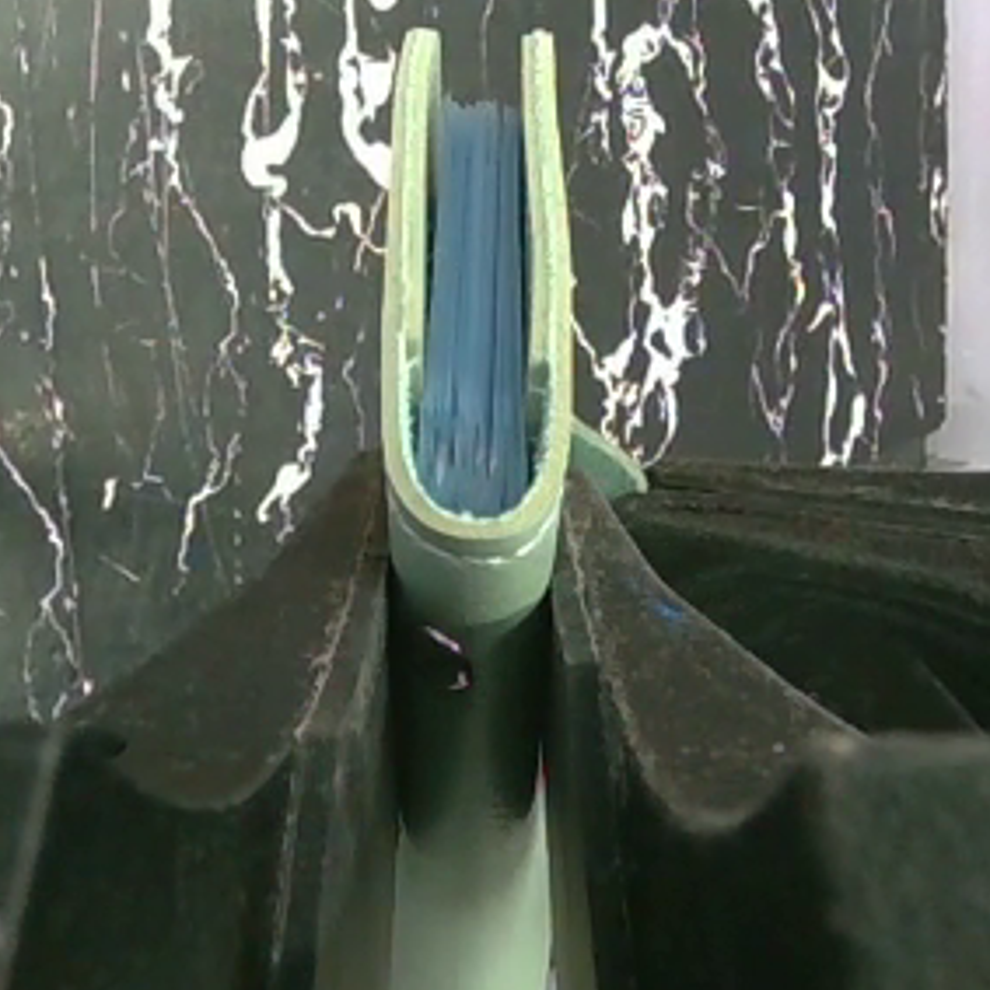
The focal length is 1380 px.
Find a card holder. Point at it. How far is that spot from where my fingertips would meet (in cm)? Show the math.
Where the fingertips would meet: pixel (471, 497), depth ≈ 14.9 cm
Card holder: pixel (470, 267), depth ≈ 12.1 cm
Ahead = object depth - fingertip depth = 12.1 - 14.9 = -2.8 cm
Right of the fingertips ≈ 0.0 cm
Down from the fingertips ≈ -2.4 cm
Distance = sqrt(ahead^2 + right^2 + down^2) = sqrt((-2.8)^2 + 0.0^2 + (-2.4)^2) = 3.7 cm
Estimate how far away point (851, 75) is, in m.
0.647
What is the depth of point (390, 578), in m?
0.107
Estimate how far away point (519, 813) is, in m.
0.128
